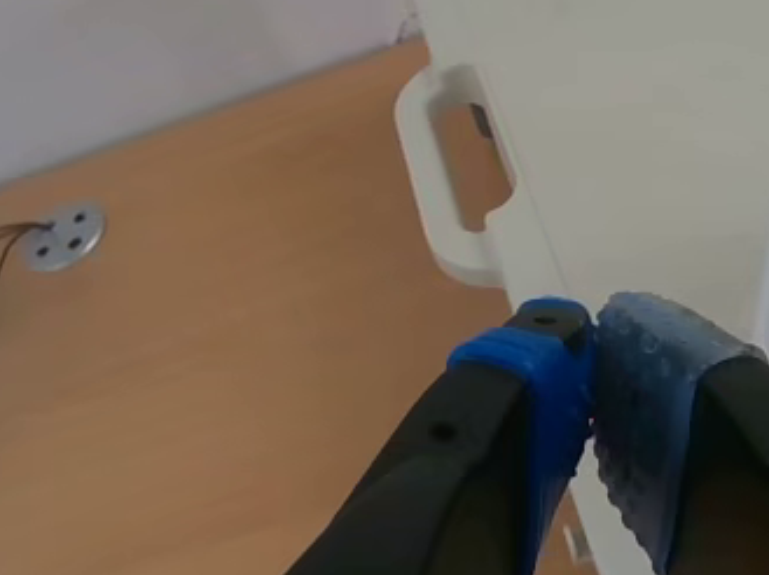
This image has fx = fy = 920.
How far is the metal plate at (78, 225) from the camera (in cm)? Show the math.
Physical size ~ 7.1 cm
Edge pixels: (35, 268), (96, 207)
Size in the image = sqrt((96 - 35)**2 + (268 - 207)**2) = 86 px
Distance from the camera = focal length * physical size / size in the image = 920 * 7.1 / 86 = 76.0 cm
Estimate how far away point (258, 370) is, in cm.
64.1
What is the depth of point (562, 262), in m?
0.366
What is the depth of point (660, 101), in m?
0.410
